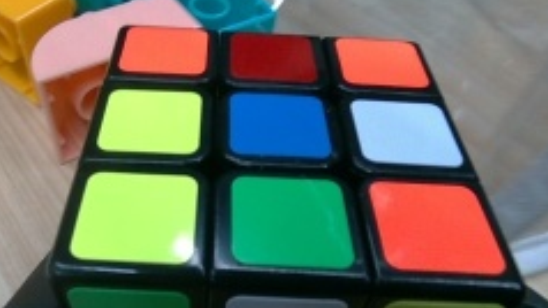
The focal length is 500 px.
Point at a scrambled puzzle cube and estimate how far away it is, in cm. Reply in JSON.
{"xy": [279, 212], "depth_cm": 6.9}
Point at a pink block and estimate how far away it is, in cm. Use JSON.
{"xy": [74, 77], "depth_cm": 12.7}
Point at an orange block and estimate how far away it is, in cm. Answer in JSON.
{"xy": [10, 19], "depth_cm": 13.6}
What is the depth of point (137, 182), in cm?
7.1
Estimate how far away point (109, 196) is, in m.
0.069
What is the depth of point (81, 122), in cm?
14.1
